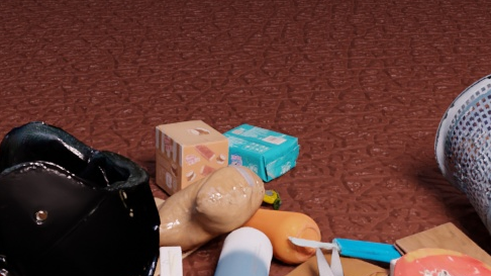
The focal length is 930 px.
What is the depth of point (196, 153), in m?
1.339
